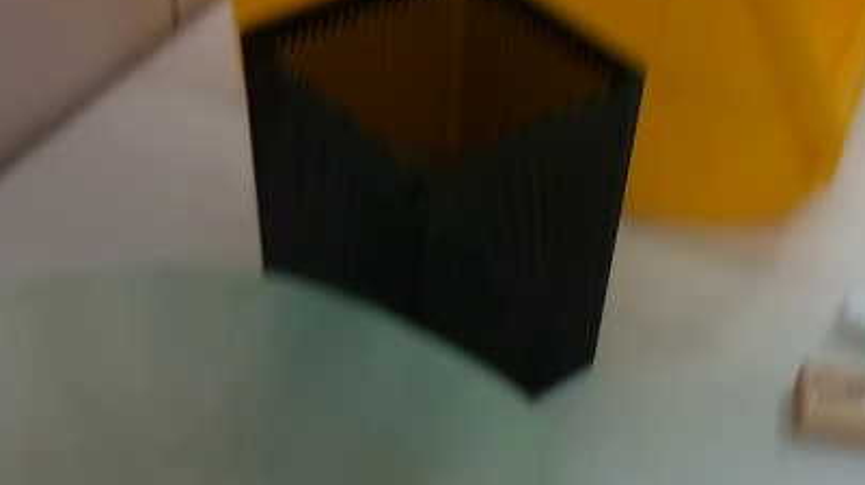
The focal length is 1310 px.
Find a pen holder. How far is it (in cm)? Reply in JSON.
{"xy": [445, 167], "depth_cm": 29.0}
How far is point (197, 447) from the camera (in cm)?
34.4
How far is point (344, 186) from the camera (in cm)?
31.3
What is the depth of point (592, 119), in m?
0.313
